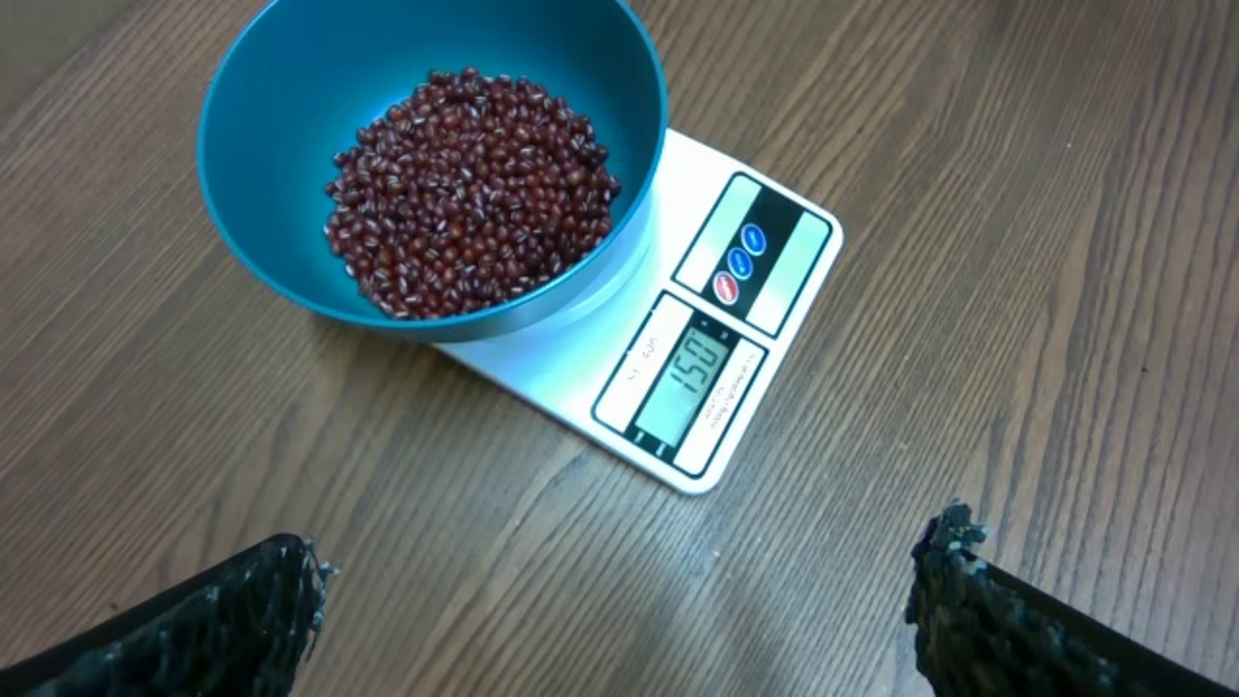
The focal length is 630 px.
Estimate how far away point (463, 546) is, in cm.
27.4
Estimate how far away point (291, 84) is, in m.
0.255
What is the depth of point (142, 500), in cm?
28.3
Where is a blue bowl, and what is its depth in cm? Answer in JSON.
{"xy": [262, 184], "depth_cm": 24.4}
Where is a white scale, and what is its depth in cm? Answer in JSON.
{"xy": [786, 291], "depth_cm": 29.2}
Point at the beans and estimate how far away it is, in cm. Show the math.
Position in the image: (471, 188)
Edges: (350, 275), (580, 114)
Apparent size = √((580 - 350)² + (275 - 114)²) = 281 px
Real size ≈ 12.2 cm
Depth = focal length × real size / apparent size = 630 × 12.2 / 281 = 27.4 cm
